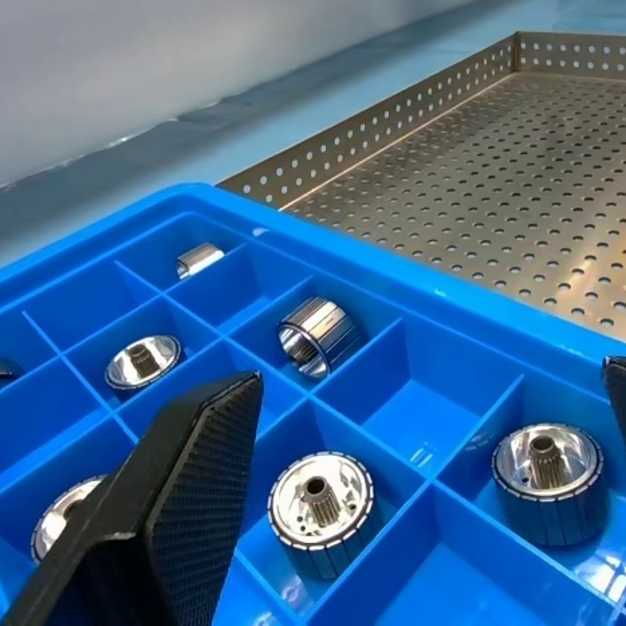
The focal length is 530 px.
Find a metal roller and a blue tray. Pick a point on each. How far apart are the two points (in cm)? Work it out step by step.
Metal roller: at (546, 465), depth ≈ 16.1 cm
Blue tray: at (459, 365), depth ≈ 20.1 cm
Gap across the image ≈ 3.4 cm
Depth gap = 20.1 − 16.1 = 4.0 cm
Distance = √(gap across the image² + depth gap²) = √(3.4² + 4.0²) = 5.2 cm
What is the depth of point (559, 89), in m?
0.508
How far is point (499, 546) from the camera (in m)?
0.145
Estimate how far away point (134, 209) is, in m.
0.295
